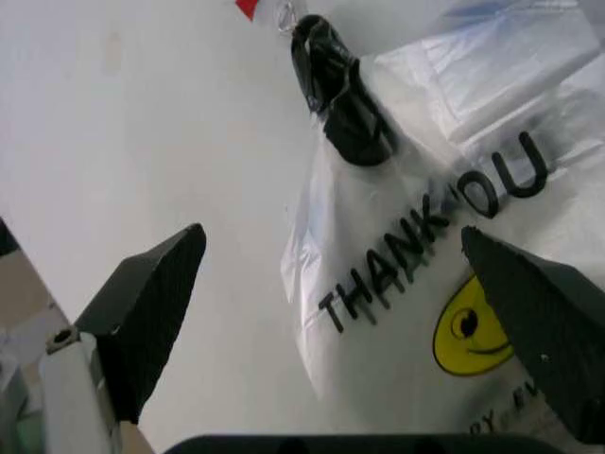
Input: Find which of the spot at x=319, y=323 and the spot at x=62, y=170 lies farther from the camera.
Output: The spot at x=62, y=170
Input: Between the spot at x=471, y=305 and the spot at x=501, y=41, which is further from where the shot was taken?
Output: The spot at x=471, y=305
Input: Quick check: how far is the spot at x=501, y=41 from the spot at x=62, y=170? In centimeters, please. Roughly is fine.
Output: 70 cm
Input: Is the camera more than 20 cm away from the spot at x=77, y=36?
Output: Yes
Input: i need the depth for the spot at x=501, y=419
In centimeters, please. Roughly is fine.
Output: 26 cm
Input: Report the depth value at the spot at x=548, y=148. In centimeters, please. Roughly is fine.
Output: 17 cm
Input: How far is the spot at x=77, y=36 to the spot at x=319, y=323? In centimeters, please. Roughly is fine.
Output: 49 cm
